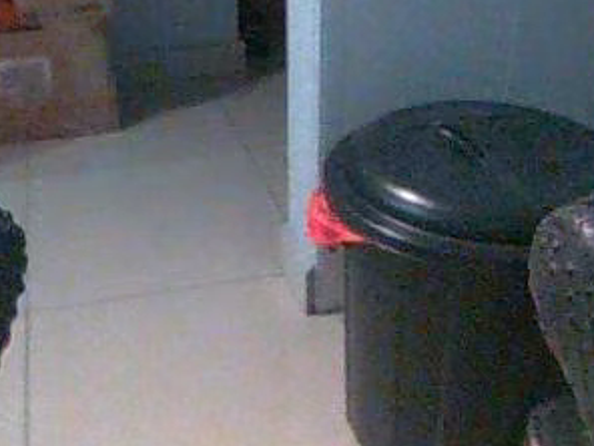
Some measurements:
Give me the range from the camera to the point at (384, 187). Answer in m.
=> approximately 0.932 meters
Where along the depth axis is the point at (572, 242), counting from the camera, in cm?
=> approximately 9.6 centimeters
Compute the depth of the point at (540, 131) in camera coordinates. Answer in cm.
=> approximately 102.1 centimeters
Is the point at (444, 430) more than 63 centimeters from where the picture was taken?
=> yes
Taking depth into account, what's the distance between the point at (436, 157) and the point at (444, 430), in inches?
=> approximately 13.1 inches
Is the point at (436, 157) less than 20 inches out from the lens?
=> no
